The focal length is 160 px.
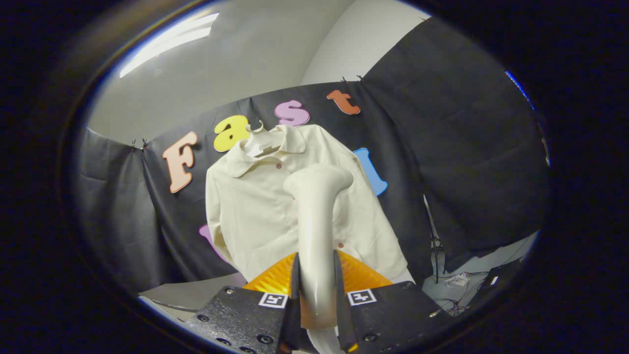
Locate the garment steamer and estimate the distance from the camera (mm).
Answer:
(314, 236), 132 mm

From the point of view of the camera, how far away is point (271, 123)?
2.717 ft

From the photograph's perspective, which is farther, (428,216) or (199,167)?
(428,216)

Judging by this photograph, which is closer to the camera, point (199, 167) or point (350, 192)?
point (350, 192)

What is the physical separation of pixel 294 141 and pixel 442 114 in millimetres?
897

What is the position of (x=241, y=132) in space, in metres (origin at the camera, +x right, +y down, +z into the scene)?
(-0.417, -0.319, 0.761)

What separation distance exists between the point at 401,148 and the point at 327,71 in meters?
1.693

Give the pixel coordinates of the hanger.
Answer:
(260, 142)

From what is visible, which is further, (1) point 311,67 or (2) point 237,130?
(1) point 311,67

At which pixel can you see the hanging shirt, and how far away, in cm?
[255, 206], 35.8 cm

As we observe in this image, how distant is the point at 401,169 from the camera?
2.719ft

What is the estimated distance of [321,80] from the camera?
181.7cm

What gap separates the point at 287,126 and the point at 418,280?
126.1 cm

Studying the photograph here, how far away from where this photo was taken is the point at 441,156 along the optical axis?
29.07 inches

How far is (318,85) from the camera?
102.5 cm

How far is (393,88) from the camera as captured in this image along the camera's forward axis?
890mm

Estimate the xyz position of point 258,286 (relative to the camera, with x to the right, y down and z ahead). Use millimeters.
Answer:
(-39, 76, 78)

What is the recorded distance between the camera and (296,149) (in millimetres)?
431

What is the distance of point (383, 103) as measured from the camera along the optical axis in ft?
3.320

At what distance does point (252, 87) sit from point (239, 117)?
1801mm
